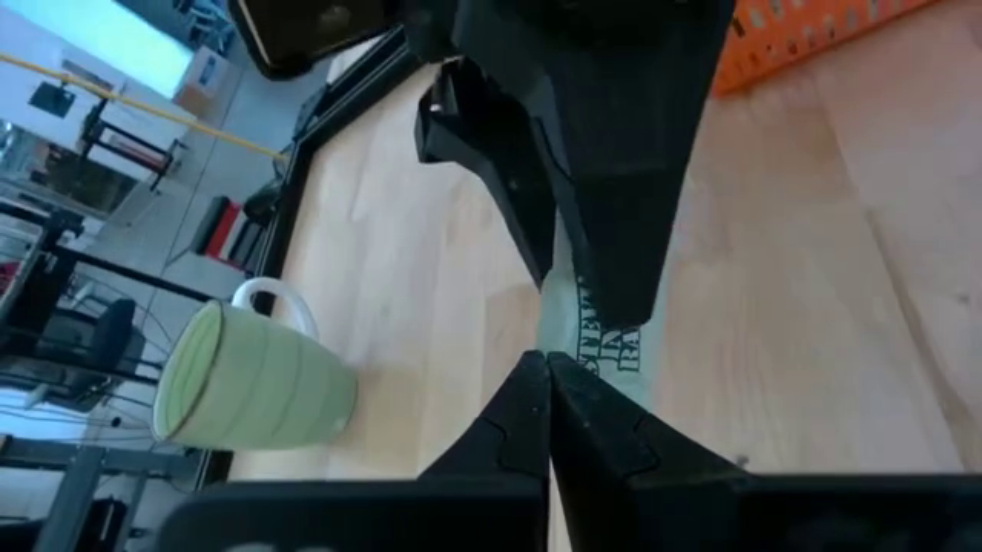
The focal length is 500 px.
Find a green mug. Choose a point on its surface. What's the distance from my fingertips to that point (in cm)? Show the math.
Where the fingertips would meet: at (541, 368), depth ≈ 11.0 cm
Green mug: at (257, 390), depth ≈ 28.6 cm
Forward = object depth − fingertip depth = 28.6 − 11.0 = 17.6 cm
Right of the fingertips ≈ -14.8 cm
Down from the fingertips ≈ 4.4 cm
Distance = √(forward² + right² + down²) = √(17.6² + (-14.8)² + 4.4²) = 23.4 cm
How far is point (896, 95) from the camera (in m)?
0.187
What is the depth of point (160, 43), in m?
4.791
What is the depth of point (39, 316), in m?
2.209
